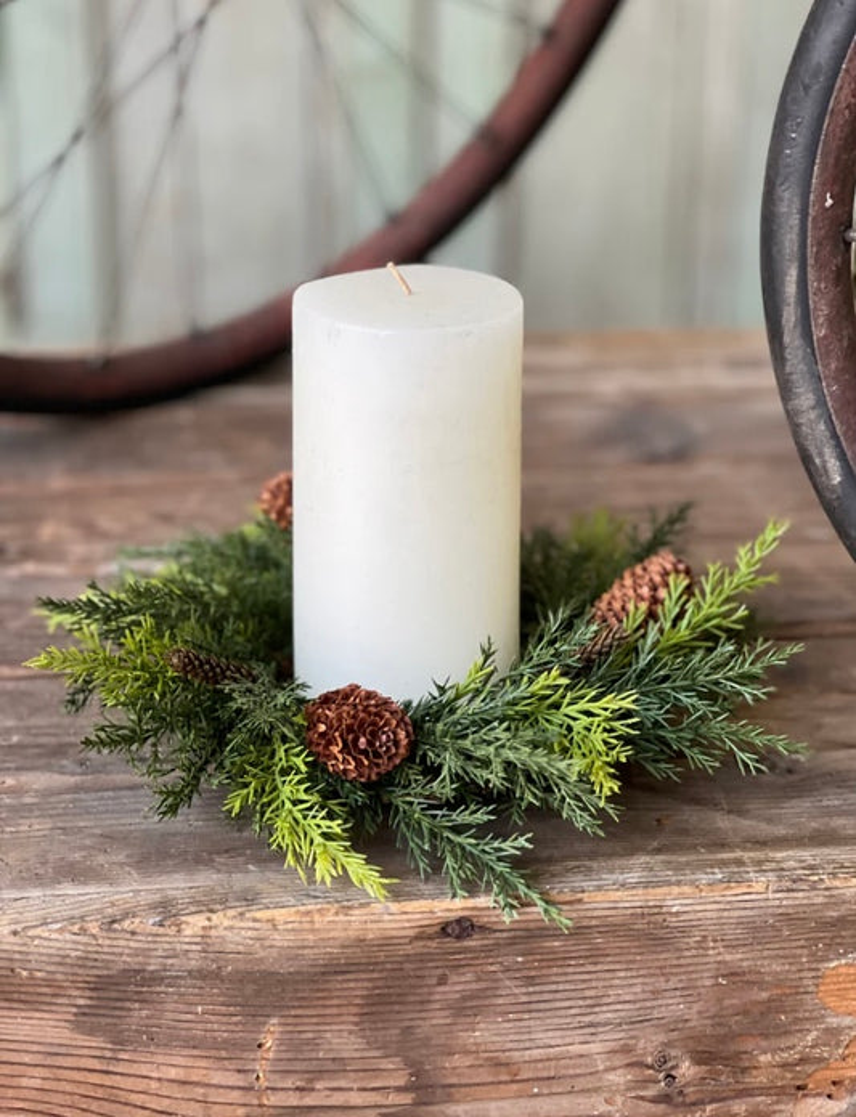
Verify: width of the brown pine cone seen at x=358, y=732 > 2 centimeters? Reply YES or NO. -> YES
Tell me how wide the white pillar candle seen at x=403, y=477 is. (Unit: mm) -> about 74 millimeters
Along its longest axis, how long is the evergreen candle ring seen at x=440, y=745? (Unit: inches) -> about 9 inches
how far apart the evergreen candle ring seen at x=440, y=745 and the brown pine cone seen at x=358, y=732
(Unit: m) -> about 0.03 meters
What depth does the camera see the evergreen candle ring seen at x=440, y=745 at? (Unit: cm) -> about 73 centimeters
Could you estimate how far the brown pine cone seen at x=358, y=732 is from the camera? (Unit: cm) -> about 72 centimeters
